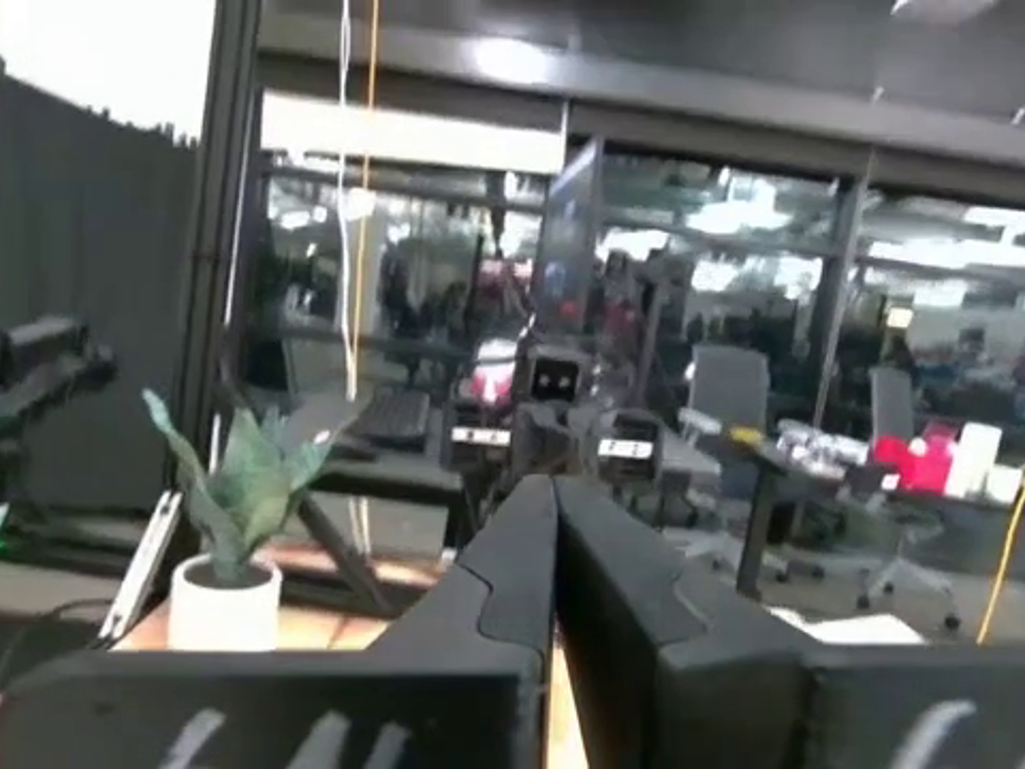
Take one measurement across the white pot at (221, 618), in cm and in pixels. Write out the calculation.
Real size ≈ 9.5 cm
Edge pixels: (169, 602), (278, 602)
Apparent size = 278 - 169 = 109 px
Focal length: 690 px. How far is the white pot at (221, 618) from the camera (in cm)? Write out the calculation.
Depth = focal length · real size / apparent size = 690 · 9.5 / 109 = 60.1 cm
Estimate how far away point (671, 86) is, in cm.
348.4
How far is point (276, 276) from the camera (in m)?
3.749
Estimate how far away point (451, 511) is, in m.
1.145
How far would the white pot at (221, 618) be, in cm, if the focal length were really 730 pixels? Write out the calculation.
Depth = focal length · real size / apparent size = 730 · 9.5 / 109 = 63.6 cm
